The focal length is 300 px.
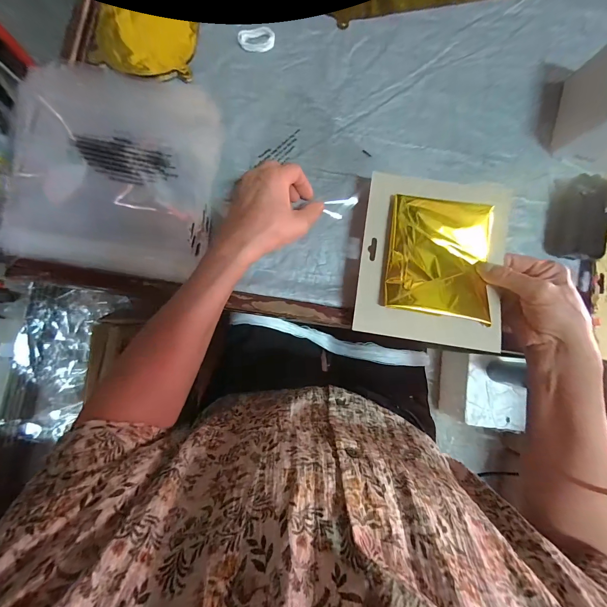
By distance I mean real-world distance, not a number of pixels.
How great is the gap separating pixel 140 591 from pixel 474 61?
648 millimetres

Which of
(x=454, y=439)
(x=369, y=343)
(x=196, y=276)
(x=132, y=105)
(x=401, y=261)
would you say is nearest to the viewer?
(x=196, y=276)

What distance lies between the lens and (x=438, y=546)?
0.647ft

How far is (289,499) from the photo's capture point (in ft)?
0.654

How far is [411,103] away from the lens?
0.410m

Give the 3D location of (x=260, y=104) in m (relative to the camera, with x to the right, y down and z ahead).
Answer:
(-0.057, -0.266, 0.397)

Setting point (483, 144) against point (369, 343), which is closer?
point (483, 144)

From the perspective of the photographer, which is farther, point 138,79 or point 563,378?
point 138,79

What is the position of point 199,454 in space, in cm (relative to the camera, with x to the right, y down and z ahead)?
(-8.8, 12.8, 25.2)

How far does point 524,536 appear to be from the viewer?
27.5cm

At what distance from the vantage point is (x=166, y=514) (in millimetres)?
198

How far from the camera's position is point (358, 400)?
0.369 meters

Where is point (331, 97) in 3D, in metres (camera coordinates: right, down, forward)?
(0.039, -0.281, 0.406)

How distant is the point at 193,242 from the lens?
0.362 meters

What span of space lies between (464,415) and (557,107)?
81.3 centimetres

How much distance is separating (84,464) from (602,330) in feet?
1.833

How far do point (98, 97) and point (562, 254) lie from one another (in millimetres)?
620

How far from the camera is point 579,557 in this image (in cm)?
27.7

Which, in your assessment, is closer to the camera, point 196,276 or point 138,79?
point 196,276

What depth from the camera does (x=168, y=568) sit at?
171 mm

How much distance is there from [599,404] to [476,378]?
0.692 metres

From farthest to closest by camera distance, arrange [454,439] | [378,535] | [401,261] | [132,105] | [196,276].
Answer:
[454,439], [132,105], [401,261], [196,276], [378,535]

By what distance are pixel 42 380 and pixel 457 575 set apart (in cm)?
110.7
